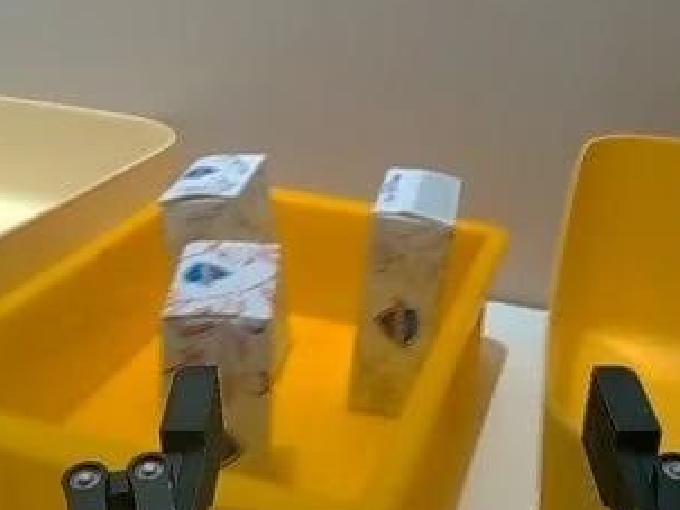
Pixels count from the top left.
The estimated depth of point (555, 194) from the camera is 498 millimetres.
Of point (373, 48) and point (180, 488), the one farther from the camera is point (373, 48).
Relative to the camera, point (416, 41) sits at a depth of 492 millimetres.
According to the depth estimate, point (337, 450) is 385 millimetres from the camera.
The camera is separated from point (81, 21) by 563 millimetres.
